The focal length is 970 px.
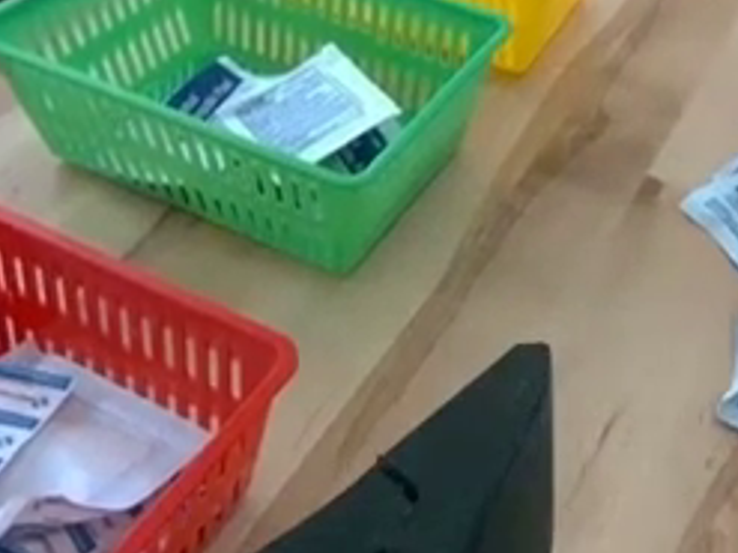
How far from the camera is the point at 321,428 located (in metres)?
0.30

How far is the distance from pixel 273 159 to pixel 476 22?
0.10 metres

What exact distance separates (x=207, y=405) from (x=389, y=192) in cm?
9.5

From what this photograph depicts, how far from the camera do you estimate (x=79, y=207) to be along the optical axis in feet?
1.21

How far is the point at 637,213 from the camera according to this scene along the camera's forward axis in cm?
36.7

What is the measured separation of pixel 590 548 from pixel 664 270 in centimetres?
11.7

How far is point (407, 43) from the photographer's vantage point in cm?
38.3

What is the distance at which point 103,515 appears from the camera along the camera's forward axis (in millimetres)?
255

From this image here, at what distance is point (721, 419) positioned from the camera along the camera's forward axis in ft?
0.98

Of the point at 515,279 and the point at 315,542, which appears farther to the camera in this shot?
the point at 515,279

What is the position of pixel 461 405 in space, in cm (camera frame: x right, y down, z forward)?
(0.9, 1.2, 9.1)

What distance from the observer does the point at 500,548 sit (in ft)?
0.24

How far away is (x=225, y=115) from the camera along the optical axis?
0.35m

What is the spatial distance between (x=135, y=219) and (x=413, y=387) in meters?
0.12

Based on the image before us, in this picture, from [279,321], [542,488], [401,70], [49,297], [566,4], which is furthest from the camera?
[566,4]

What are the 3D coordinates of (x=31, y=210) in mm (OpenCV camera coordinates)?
(-113, -24, 368)

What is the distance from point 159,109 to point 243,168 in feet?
0.10

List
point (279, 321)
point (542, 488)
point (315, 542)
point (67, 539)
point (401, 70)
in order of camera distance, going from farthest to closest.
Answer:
point (401, 70) > point (279, 321) > point (67, 539) > point (542, 488) > point (315, 542)

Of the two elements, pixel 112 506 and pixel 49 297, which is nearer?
pixel 112 506

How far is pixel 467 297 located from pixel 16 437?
142mm

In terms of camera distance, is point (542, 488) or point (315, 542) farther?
point (542, 488)

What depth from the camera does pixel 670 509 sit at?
0.28 metres

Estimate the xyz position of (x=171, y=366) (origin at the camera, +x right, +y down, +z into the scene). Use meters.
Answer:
(-0.050, 0.023, 0.277)
